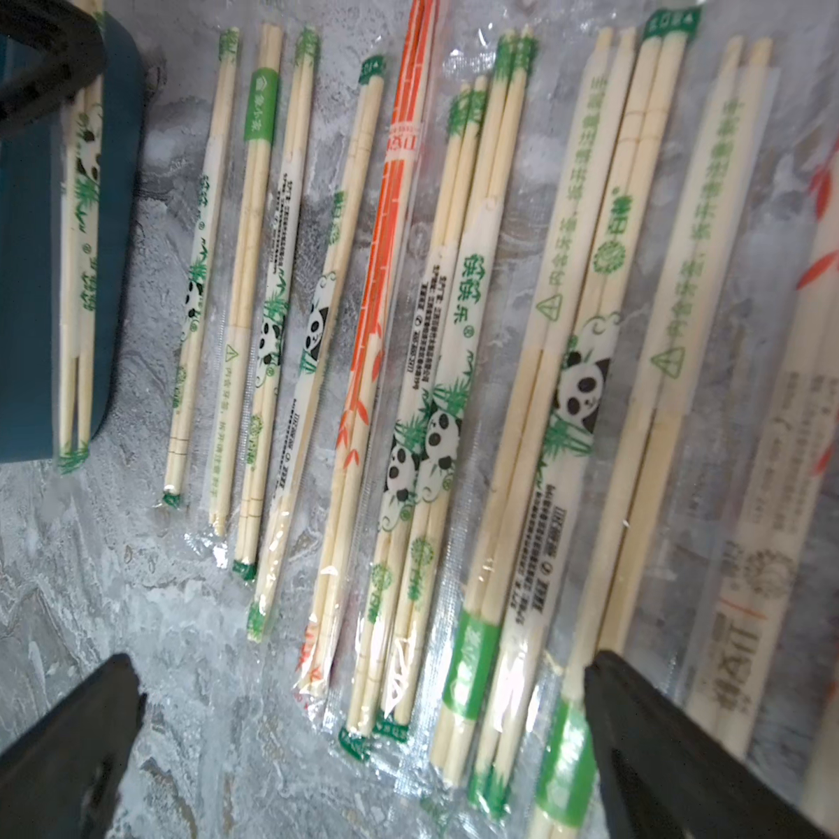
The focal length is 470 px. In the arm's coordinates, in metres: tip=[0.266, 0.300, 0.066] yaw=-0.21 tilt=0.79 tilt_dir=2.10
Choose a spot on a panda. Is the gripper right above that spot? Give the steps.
Panda: at (442, 432)
Going straight down, the gripper lands at: (471, 615)
Error right in the image ≈ -0.007 m
Error up in the image ≈ 0.050 m
Image right, in the arm's axes = (cos(yaw), sin(yaw)) = (cos(-0.21), sin(-0.21)) = (0.978, -0.208)
Image up, in the arm's axes = (-sin(yaw), cos(yaw)) = (0.208, 0.978)
Move = error right * image right + error up * image up = -0.007 * (0.978, -0.208) + 0.050 * (0.208, 0.978) = (0.004, 0.050) m
New position = tip + move = (0.266, 0.300) + (0.004, 0.050) = (0.270, 0.350) m
Distance to move = sqrt(0.004^2 + 0.050^2) = 0.050 m
Lined up (within 0.02 m)? 0.050 >= 0.02, so no
